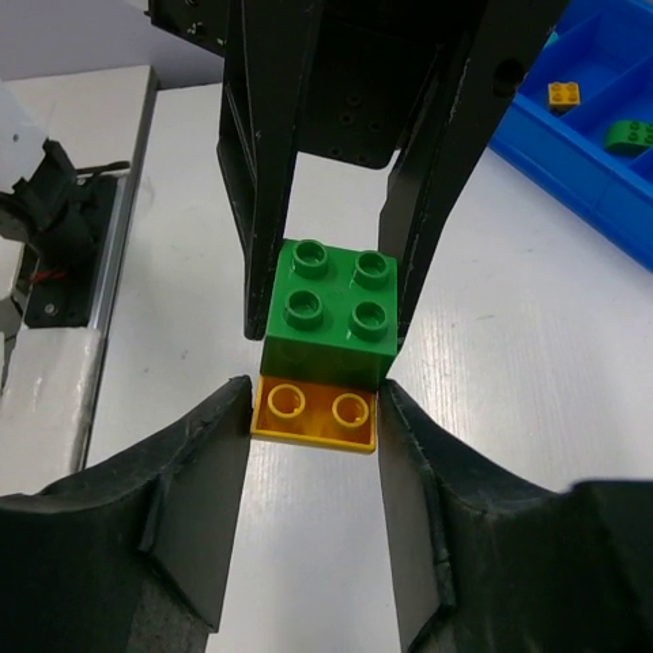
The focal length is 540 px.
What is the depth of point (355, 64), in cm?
16.0
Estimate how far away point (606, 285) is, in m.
0.508
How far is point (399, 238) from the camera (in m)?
0.152
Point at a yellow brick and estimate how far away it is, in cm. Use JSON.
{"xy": [313, 414], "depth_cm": 13.4}
